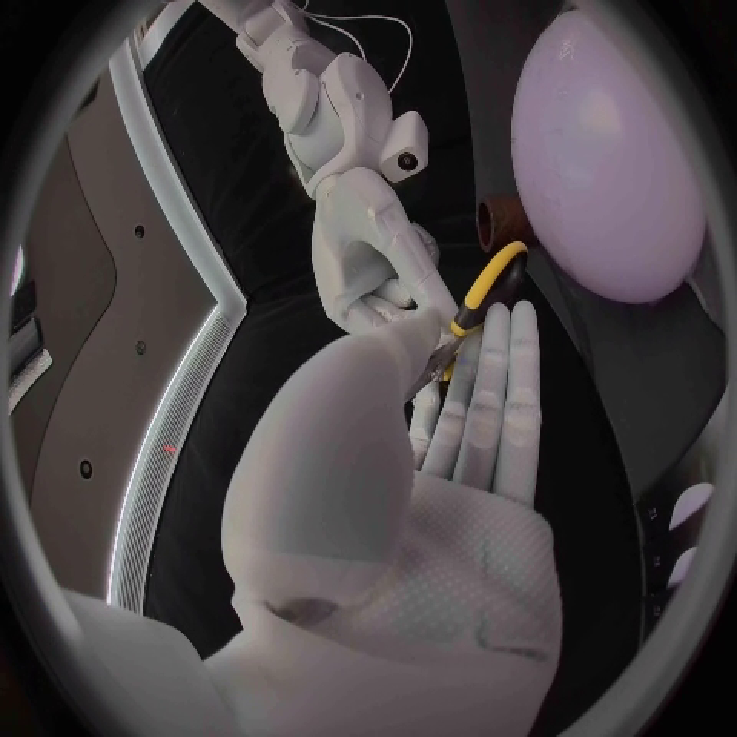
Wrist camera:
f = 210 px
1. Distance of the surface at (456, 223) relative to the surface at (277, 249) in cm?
119.5
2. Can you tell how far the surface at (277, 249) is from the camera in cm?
130.8
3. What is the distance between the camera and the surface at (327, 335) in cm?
100.5
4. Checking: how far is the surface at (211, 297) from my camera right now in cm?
125.0
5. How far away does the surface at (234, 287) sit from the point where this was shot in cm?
144.4
